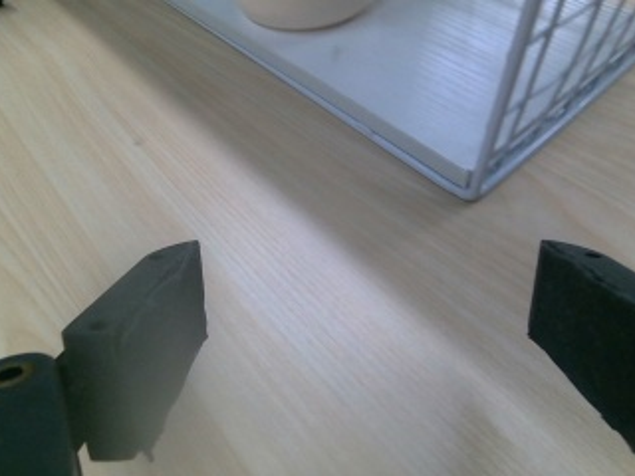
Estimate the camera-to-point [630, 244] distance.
Approximately 15.3 centimeters
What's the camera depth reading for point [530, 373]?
Approximately 12.9 centimeters
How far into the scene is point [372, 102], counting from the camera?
Approximately 18.9 centimeters
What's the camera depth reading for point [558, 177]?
Approximately 17.5 centimeters
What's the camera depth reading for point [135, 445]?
Approximately 7.0 centimeters
